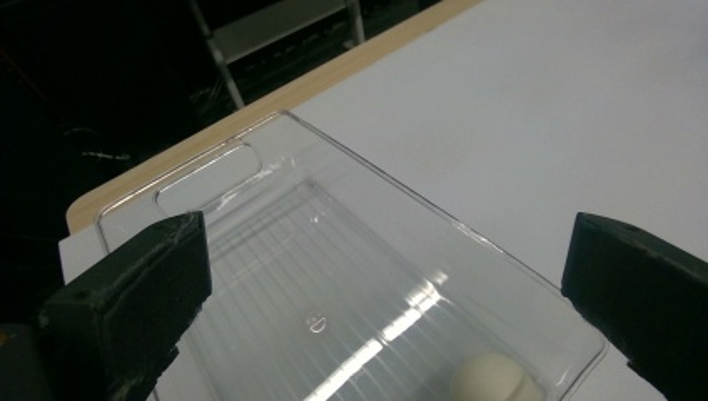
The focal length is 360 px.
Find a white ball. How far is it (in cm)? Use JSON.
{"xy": [493, 380], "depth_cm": 16.9}
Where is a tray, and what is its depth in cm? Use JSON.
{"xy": [368, 293], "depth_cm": 25.8}
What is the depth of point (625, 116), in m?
0.332
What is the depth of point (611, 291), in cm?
7.6
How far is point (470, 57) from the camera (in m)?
0.449
